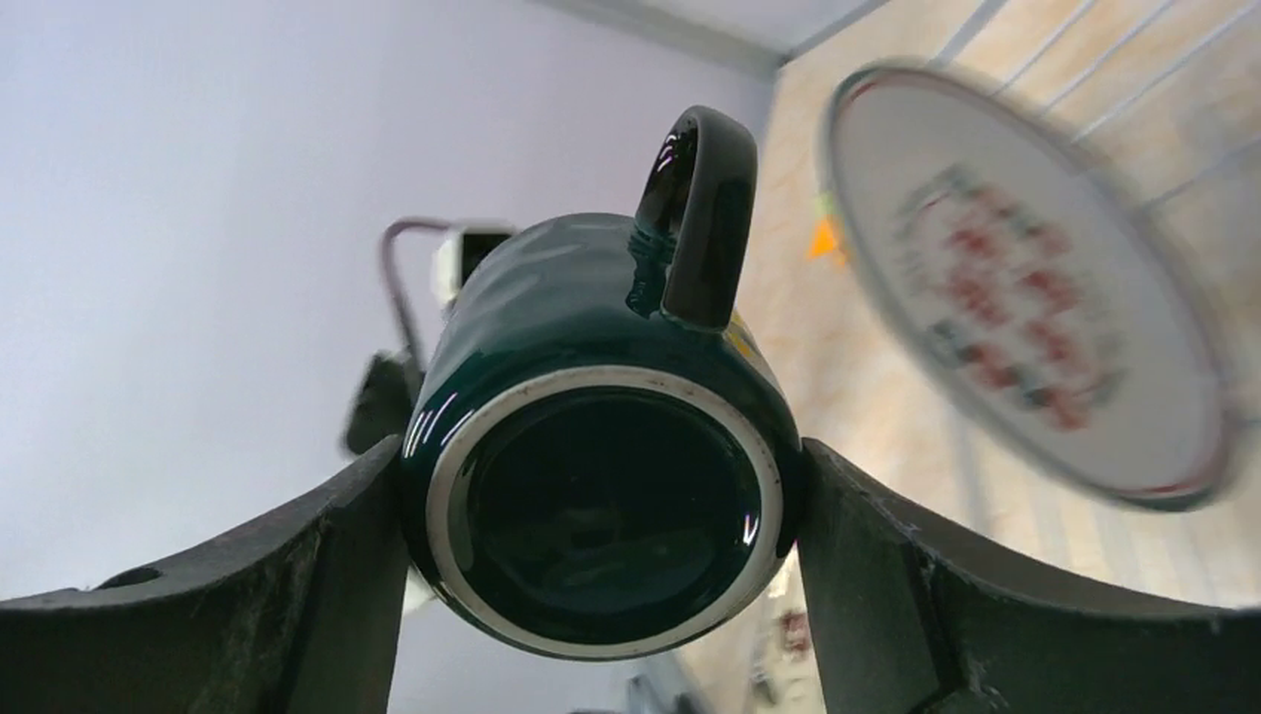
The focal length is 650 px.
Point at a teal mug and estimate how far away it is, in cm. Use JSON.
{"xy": [605, 461], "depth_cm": 11.8}
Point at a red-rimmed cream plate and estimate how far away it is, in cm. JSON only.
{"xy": [1031, 290], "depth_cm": 24.3}
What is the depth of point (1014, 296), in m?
0.239
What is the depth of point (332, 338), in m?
0.754
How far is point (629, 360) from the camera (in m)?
0.111
